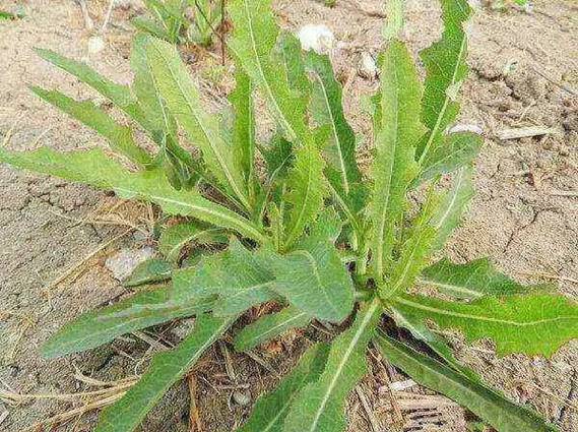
If I'm looking through this camera, how far away is the green leaf at (394,150) (inches)? Its depth is about 21.7 inches.
depth of the white debris on soil at (127,261)
Report lengths in inches. About 26.5 inches.
Determine whether point (41,280) or point (503,150) is closer to the camera. point (41,280)
